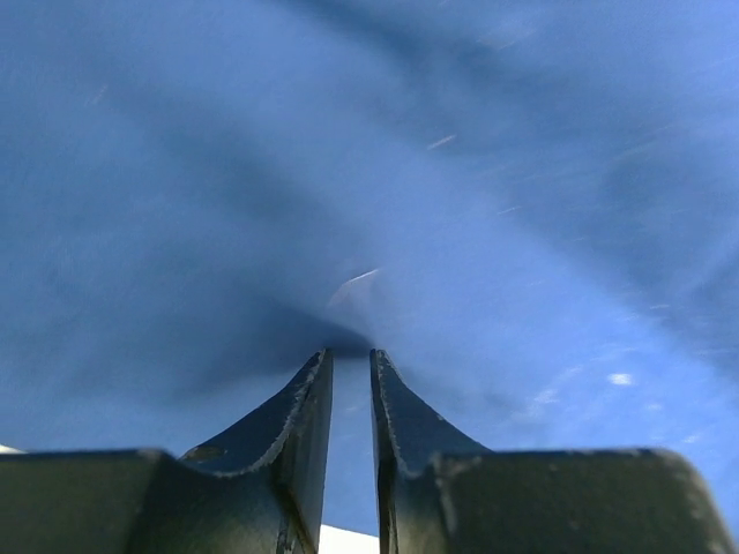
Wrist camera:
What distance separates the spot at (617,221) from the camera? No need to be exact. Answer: About 17 cm.
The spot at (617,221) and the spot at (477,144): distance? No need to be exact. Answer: About 7 cm.
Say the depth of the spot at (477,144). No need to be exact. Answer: About 14 cm.
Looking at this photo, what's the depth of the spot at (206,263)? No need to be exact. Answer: About 13 cm.
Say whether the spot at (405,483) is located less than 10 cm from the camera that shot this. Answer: Yes.
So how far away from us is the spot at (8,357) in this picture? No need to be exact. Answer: About 12 cm.
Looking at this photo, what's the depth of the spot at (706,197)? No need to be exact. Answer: About 18 cm.
